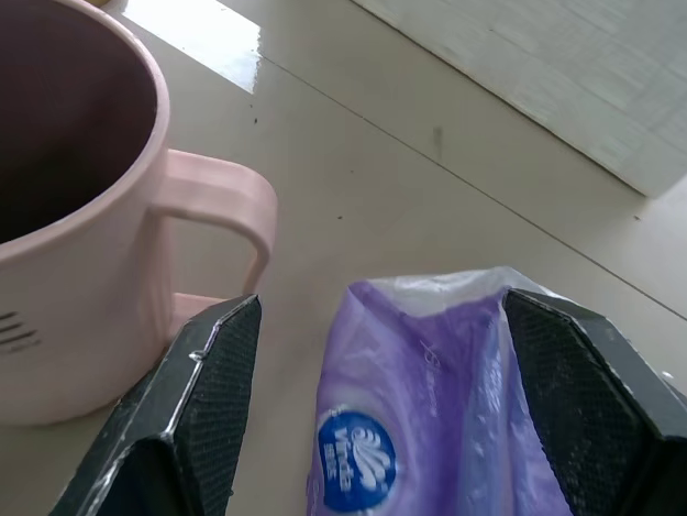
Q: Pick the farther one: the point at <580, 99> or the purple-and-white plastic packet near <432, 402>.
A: point at <580, 99>
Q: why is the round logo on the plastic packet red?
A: it's not red, it's blue
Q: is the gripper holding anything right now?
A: a purple packet is between the jaws, but it's not clear they're gripping it
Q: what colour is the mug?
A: the mug is light pink.
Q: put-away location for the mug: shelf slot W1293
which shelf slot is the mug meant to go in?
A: it should go in shelf slot W1293.
